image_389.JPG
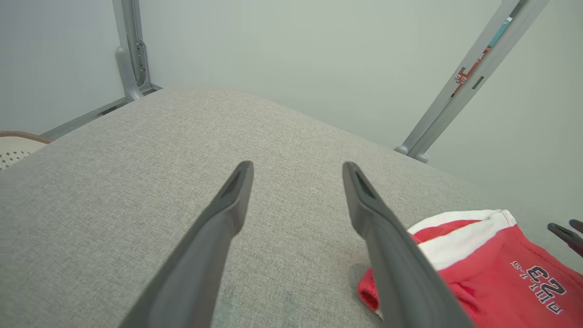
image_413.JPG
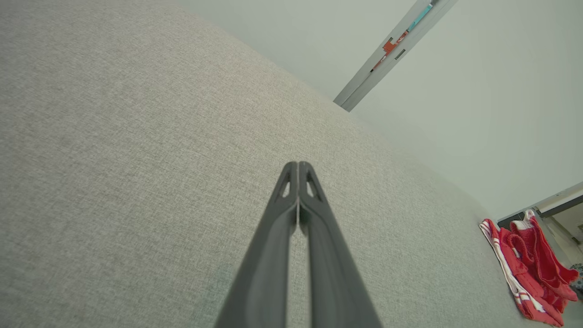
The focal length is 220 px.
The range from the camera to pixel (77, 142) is 6.1 inches.
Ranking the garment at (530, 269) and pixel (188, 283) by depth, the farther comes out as the garment at (530, 269).
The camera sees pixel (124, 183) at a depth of 6.2 inches.
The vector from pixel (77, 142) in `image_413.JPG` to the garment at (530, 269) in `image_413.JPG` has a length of 27.5 inches.
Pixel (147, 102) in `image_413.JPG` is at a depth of 8.1 inches.
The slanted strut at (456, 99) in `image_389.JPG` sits 23.0 inches from the camera.
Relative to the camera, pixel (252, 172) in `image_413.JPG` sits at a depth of 8.6 inches.
